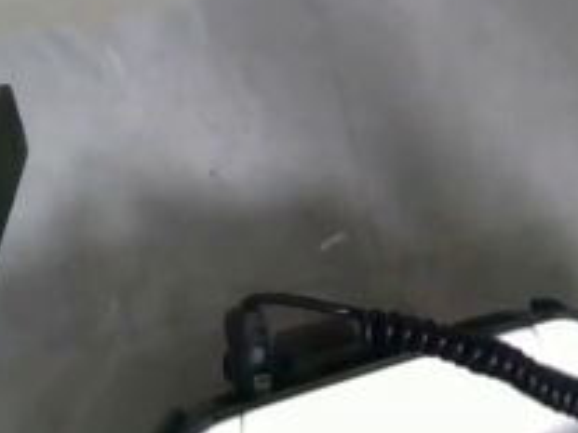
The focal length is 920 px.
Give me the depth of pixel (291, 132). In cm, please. 71.7 centimetres
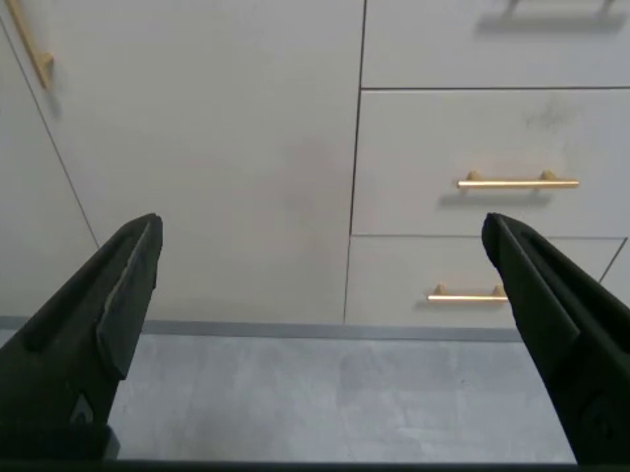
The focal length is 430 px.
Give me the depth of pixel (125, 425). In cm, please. 72.4 centimetres
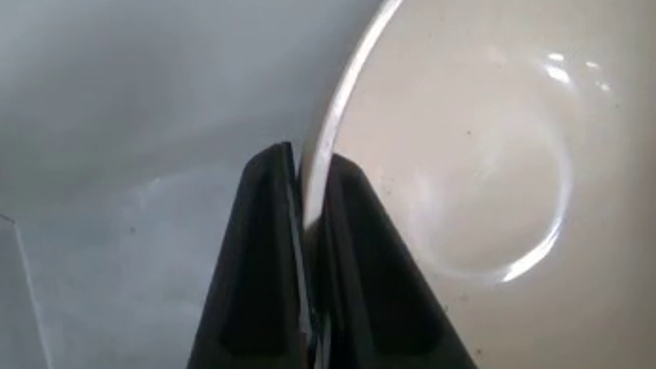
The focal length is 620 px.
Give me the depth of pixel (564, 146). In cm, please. 19.3 centimetres
